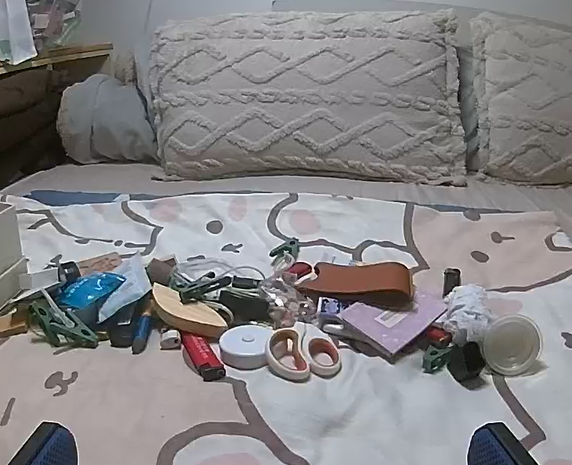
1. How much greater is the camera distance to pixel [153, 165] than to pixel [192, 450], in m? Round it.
Close to 0.82m.
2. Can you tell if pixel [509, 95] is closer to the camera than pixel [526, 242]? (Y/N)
N
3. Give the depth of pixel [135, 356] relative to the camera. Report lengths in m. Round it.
0.40m from the camera.
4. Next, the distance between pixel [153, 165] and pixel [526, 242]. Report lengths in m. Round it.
0.86m
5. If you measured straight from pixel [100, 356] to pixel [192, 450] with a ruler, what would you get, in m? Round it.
They're about 0.16m apart.
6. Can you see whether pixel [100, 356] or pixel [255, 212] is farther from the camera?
Pixel [255, 212] is further away.
